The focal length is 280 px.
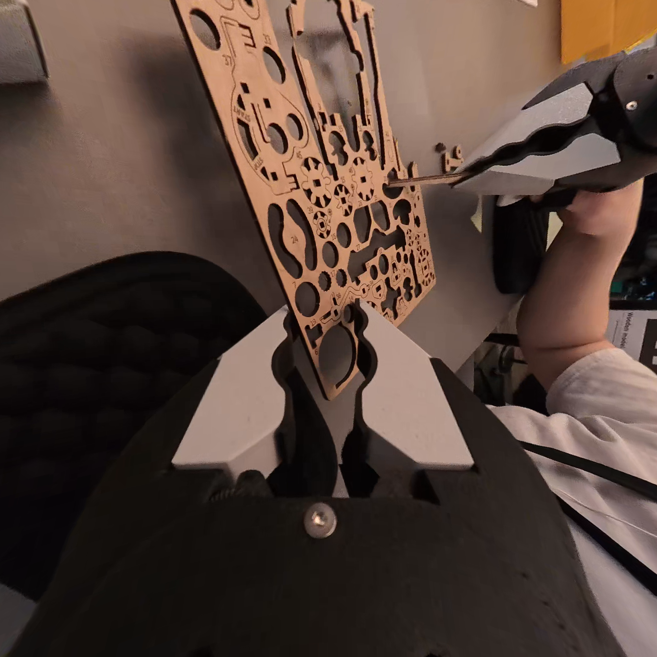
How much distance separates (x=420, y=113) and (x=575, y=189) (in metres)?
0.130

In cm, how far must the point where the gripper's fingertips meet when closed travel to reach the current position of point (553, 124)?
20.8

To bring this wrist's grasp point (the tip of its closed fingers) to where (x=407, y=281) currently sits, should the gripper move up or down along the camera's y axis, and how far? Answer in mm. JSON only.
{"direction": "up", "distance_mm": 22}

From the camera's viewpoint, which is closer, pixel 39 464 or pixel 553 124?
pixel 39 464

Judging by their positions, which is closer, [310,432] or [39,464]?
[39,464]

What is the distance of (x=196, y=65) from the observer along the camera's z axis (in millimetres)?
88

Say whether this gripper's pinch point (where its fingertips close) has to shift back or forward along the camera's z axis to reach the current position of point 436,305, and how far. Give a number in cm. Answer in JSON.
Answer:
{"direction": "forward", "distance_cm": 10.8}

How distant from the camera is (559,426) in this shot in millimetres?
299

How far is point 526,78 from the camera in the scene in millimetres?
315

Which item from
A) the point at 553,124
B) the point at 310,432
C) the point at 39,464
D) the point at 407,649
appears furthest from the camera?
the point at 553,124

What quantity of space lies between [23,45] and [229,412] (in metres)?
0.116

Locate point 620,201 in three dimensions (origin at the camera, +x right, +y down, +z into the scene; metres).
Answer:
(0.240, -0.104, 0.227)

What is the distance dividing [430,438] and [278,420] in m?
0.039

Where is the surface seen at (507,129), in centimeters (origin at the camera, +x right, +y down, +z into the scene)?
(12.9, -14.3, 19.8)

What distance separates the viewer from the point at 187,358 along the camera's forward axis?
11.5 centimetres

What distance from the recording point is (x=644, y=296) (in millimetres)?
3537

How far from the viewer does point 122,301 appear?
100 millimetres

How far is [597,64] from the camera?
0.191m

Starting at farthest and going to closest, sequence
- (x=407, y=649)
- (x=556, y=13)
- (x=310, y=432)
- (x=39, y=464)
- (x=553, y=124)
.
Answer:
(x=556, y=13)
(x=553, y=124)
(x=310, y=432)
(x=39, y=464)
(x=407, y=649)

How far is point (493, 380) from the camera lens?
2.067 meters

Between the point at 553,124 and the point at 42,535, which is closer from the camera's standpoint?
the point at 42,535

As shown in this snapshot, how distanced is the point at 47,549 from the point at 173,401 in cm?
7.5

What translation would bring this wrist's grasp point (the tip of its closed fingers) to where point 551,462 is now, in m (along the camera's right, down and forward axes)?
(0.215, 0.143, 0.112)

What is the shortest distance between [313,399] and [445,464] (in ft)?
0.390

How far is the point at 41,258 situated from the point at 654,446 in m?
0.458

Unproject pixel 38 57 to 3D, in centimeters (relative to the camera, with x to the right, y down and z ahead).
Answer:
(-8.6, -8.0, 8.2)

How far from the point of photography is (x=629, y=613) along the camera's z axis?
0.179m
